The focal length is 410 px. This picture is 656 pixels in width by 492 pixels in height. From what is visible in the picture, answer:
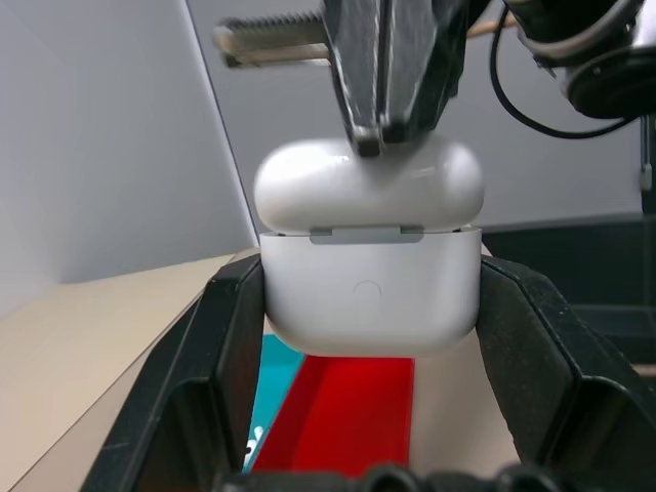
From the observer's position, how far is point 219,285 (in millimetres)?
77

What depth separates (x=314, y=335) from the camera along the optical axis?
92mm

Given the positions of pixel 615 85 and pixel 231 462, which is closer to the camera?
pixel 231 462

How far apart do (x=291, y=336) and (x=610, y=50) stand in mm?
248

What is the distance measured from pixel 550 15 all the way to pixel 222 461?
25.4 cm

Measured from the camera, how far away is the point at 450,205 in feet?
0.264

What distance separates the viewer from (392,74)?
67 mm

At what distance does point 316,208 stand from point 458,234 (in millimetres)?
30

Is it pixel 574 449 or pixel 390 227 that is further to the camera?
pixel 390 227

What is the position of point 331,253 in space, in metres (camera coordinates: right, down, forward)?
(0.001, 0.001, 0.088)

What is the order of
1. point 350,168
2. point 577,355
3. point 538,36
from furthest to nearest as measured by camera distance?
1. point 538,36
2. point 350,168
3. point 577,355

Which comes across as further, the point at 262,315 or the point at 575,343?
the point at 262,315

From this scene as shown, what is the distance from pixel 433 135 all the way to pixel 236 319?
0.169 ft

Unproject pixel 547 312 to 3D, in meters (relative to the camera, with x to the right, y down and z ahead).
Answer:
(0.037, 0.011, 0.067)

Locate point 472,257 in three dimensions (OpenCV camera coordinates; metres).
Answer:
(0.030, 0.002, 0.086)

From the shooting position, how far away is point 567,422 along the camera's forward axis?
0.060 metres

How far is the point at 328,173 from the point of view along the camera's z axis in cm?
8.2

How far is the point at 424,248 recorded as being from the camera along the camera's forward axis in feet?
0.278

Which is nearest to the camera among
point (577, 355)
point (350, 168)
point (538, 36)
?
point (577, 355)

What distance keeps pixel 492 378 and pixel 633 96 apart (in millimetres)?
241

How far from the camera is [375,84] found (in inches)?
2.68

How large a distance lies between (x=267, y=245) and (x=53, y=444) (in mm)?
357

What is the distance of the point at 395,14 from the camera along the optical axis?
71 millimetres
